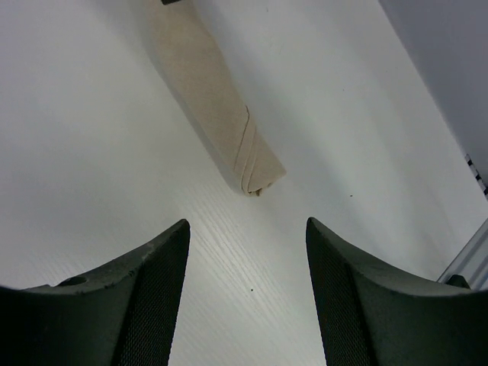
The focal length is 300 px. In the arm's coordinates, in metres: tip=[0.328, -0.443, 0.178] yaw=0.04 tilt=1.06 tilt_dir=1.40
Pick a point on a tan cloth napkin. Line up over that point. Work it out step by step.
Tan cloth napkin: pixel (195, 69)
Spot straight below the gripper: (189, 224)
Error right in the image: about -0.005 m
Error up in the image: about 0.143 m
Image right, in the arm's axes = (cos(yaw), sin(yaw)) = (cos(0.04), sin(0.04)) = (0.999, 0.040)
Image up, in the arm's axes = (-sin(yaw), cos(yaw)) = (-0.040, 0.999)
Move = error right * image right + error up * image up = -0.005 * (0.999, 0.040) + 0.143 * (-0.040, 0.999) = (-0.011, 0.143) m
Target = tip + move = (0.328, -0.443) + (-0.011, 0.143) = (0.317, -0.300) m
Length of the move = sqrt((-0.011)^2 + 0.143^2) = 0.143 m
Lined up already (within 0.02 m)? 0.143 >= 0.02, so no
